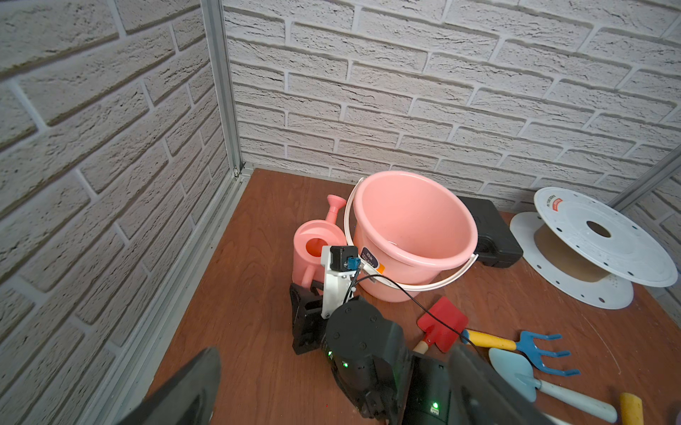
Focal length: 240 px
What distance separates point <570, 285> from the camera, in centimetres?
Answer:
Estimated at 58.7 cm.
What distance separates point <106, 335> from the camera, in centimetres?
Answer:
Estimated at 36.5 cm.
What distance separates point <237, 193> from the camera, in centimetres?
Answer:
Estimated at 64.5 cm.
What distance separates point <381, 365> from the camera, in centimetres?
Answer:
Estimated at 22.7 cm.
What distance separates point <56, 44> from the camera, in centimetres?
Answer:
Estimated at 24.7 cm.
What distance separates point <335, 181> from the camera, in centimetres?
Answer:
Estimated at 77.2 cm.
